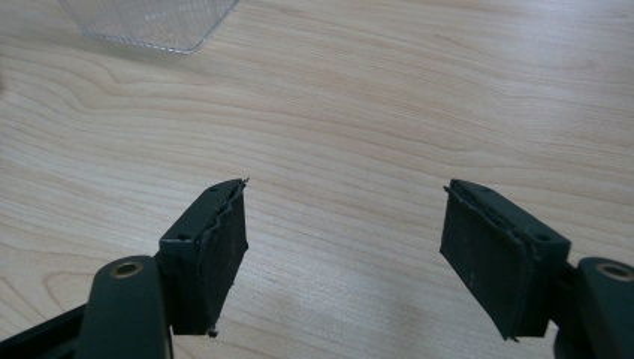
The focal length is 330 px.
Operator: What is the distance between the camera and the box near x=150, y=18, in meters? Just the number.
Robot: 0.211
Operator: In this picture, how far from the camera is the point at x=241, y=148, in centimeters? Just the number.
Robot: 17.7
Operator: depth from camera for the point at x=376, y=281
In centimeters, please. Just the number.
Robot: 13.6
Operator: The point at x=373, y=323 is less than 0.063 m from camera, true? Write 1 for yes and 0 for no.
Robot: 0
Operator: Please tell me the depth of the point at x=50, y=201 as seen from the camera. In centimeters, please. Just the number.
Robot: 16.4
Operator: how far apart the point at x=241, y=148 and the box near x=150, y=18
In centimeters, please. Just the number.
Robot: 11.6
